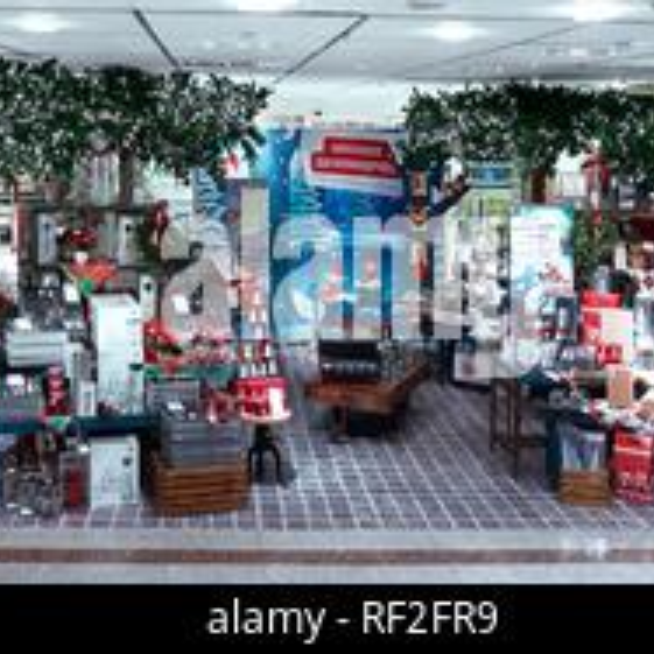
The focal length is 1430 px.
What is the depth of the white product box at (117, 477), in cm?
735.2
